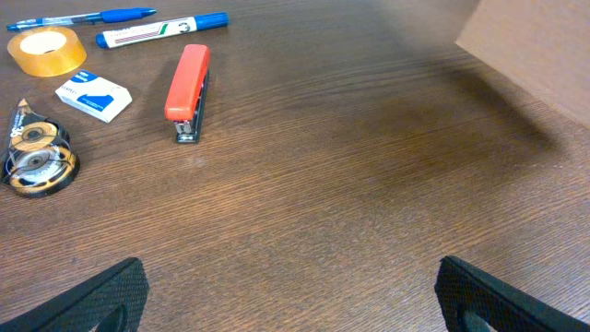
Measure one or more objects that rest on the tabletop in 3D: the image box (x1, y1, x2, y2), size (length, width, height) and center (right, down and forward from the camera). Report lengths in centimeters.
1. red stapler: [165, 44, 210, 143], [9.0, 2.3, 4.0], [-8.7, -6.3, 25.6] cm

